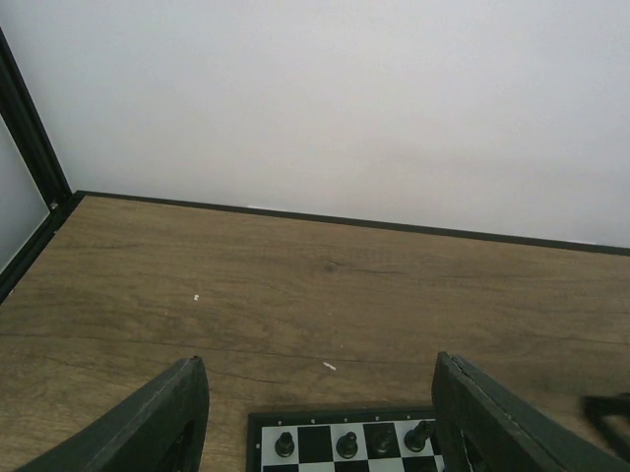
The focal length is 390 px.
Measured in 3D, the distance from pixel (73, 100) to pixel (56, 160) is 114 mm.
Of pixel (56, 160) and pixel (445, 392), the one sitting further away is pixel (56, 160).
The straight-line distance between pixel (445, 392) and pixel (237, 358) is 369 mm.
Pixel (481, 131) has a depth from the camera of 517 mm.
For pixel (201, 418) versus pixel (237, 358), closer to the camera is pixel (201, 418).
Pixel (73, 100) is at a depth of 509 mm.
